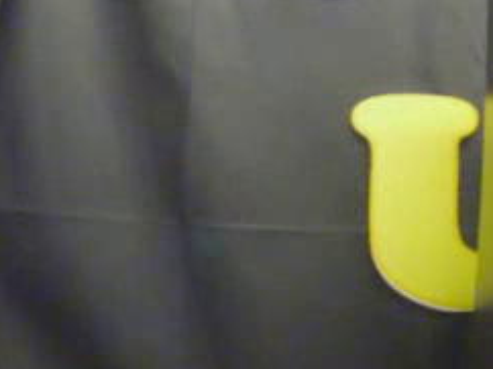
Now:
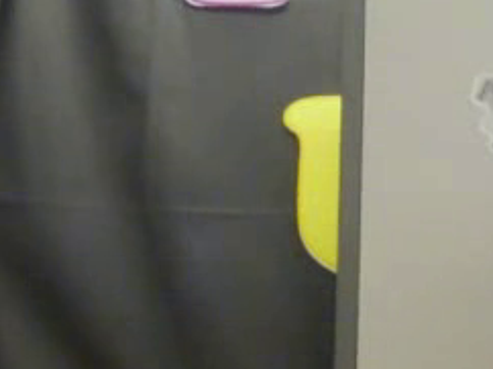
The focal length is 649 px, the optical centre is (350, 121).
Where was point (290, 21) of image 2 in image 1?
[357, 5]
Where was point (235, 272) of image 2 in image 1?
[294, 301]
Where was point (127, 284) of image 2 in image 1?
[163, 315]
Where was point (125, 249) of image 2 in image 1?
[160, 273]
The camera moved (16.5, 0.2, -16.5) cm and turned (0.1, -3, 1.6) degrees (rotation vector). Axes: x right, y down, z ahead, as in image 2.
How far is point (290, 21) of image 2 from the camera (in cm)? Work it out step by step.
In image 1: (357, 5)
Lens distortion: too large to triangulate
Depth by eye ≈ 111.8 cm
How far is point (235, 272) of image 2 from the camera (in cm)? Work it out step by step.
In image 1: (294, 301)
Lens distortion: too large to triangulate
Depth by eye ≈ 102.1 cm
